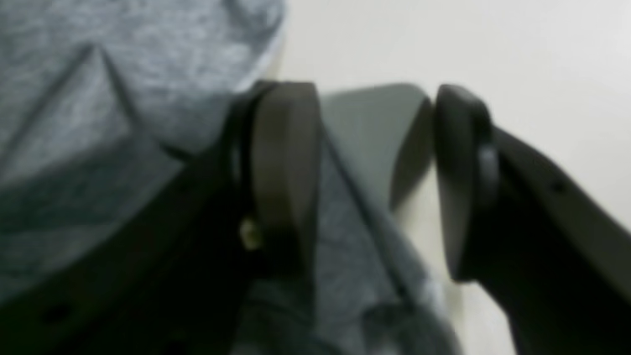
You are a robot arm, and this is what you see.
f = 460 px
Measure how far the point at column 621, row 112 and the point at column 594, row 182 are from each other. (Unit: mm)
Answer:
about 20 millimeters
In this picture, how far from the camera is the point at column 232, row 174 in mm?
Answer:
about 86 millimeters
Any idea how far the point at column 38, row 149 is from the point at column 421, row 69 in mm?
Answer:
about 91 millimeters
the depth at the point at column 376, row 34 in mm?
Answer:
about 110 millimeters
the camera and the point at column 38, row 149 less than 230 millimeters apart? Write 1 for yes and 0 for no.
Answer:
1
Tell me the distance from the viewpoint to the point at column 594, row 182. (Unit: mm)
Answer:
about 115 millimeters
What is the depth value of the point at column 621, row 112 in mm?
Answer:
about 108 millimeters
